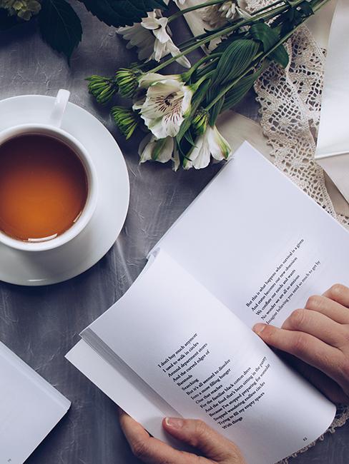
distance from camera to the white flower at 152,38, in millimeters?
726 millimetres
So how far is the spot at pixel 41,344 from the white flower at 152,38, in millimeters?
299 millimetres
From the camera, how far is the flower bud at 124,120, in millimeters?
727 millimetres
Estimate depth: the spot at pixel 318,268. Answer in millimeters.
756 millimetres
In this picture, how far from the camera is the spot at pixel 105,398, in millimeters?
758 millimetres
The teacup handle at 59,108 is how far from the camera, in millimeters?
673 millimetres
